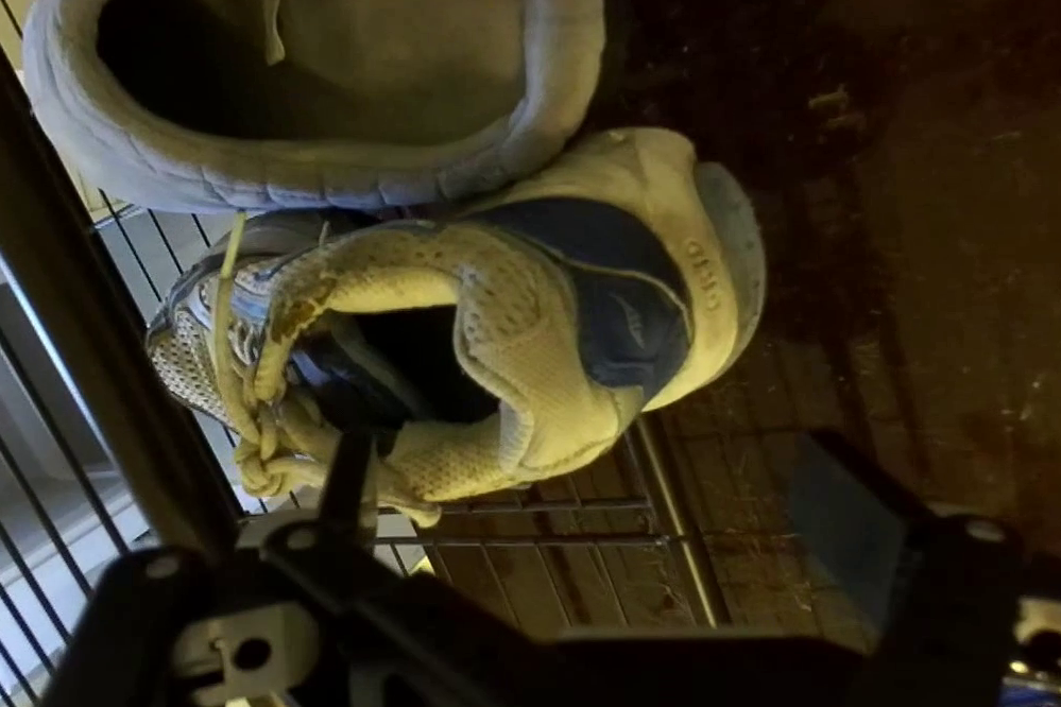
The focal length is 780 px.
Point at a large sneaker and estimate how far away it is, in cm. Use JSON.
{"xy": [486, 331], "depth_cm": 17.3}
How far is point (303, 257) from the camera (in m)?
0.221
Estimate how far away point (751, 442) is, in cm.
42.0
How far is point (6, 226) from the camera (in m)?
0.126
